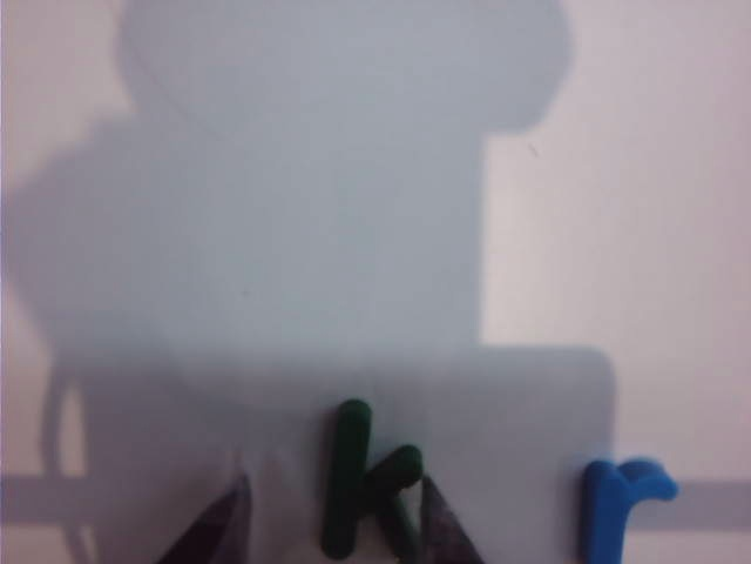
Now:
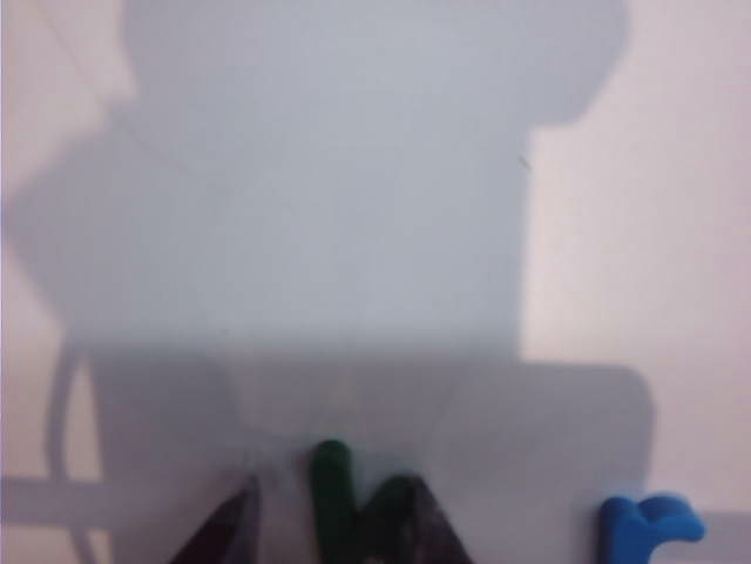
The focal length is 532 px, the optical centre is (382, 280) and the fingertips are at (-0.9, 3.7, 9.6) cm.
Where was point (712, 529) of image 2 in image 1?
[684, 491]
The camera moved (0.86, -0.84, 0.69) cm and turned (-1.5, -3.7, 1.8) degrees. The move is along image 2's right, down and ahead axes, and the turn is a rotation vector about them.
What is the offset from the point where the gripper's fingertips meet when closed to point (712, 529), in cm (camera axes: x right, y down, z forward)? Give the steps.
Match in image 1: (684, 491)
Lens distortion: small
Without the rotation = (684, 491) rotated by (1.5, 3.7, -1.8) degrees = (734, 473)
Disparity in y = 473 - 529 = -56 px
Pixels from centre = 473 - 280 = 193 px
Depth = (focal length * move down - pixels from centre * move ahead) / disparity = (532 * (-0.84) - 193 * 0.69) / (-56) = (-446.88 - 133.17) / (-56) = -580.05 / (-56) = 10.4 cm
Right of the camera = (x - centre x) * depth / focal length = (712 - 382) * 10.4 / 532 = 6.5 cm
Down from the camera = (y - centre y) * depth / focal length = (529 - 280) * 10.4 / 532 = 4.9 cm
Offset = (right, down, depth) - fingertips = (6.5, 4.9, 10.4) - (-0.9, 3.7, 9.6) = (7.4, 1.2, 0.8) cm
Would the fingertips close on that exact spot? no
